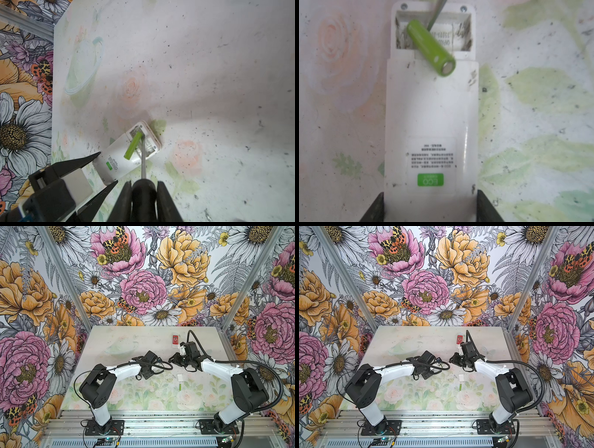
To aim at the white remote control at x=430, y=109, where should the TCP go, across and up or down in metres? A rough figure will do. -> right by 0.00 and up by 0.05
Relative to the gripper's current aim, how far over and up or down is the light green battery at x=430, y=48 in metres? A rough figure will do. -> right by 0.00 and up by 0.08
